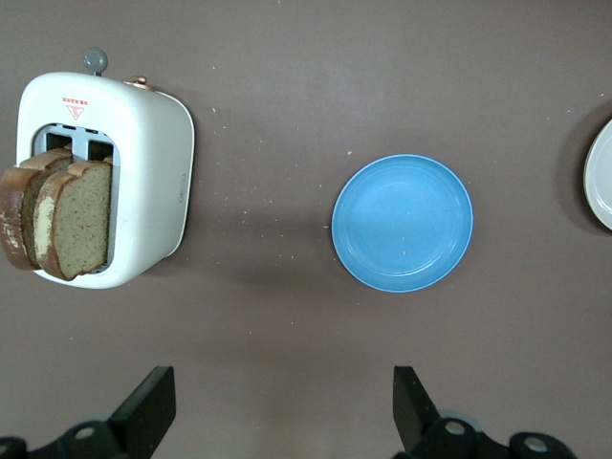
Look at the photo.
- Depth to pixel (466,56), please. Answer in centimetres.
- The camera is 49.0 cm from pixel (466,56).
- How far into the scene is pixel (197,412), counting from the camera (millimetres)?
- Its depth is about 623 mm.
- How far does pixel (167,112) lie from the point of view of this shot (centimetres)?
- Estimated at 42.8 cm.
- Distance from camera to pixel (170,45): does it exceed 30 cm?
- yes
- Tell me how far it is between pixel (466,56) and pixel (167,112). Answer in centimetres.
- Straight line: 39.0 cm.
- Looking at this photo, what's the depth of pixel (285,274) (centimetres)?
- Roughly 56.3 cm from the viewpoint.
